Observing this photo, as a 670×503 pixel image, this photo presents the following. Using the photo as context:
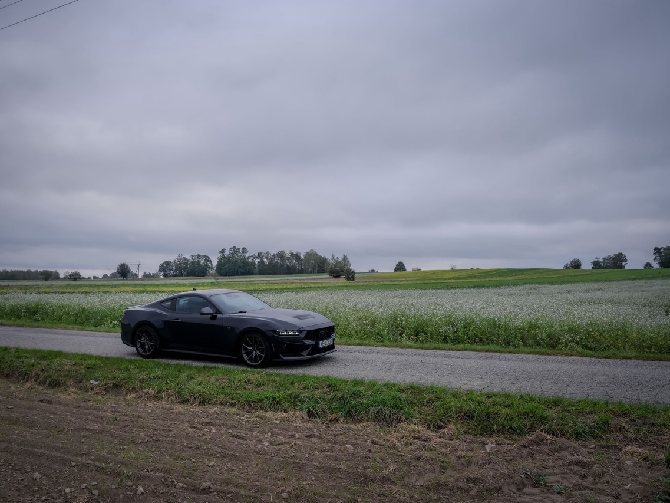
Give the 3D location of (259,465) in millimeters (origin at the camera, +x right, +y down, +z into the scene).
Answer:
(-782, 2217, 4791)

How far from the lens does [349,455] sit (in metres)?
5.05

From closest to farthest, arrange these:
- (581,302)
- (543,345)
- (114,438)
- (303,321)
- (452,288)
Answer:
(114,438)
(303,321)
(543,345)
(581,302)
(452,288)

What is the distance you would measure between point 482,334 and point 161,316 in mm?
8506

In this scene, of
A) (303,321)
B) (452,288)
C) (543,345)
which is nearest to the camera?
(303,321)

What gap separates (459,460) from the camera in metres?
4.91

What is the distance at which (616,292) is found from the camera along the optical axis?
106ft

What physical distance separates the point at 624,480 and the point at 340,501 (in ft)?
8.79

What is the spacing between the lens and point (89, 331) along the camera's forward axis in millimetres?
16382

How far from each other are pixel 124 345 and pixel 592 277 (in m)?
58.8

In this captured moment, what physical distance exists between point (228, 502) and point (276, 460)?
0.93 metres

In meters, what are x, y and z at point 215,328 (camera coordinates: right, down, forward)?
(-2.60, 1.67, 10.01)

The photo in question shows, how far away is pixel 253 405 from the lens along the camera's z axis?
694 cm

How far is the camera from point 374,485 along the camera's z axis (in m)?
4.38

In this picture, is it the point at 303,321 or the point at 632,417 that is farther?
the point at 303,321

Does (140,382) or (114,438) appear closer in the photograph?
(114,438)

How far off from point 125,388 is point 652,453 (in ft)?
25.4

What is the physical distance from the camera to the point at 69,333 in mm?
15448

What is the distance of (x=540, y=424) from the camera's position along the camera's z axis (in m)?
5.81

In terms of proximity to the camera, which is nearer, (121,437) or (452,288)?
(121,437)

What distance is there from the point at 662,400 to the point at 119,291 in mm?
50227

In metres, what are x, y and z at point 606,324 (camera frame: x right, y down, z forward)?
(7.51, 2.02, 13.03)

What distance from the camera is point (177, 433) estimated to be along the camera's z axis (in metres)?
5.67
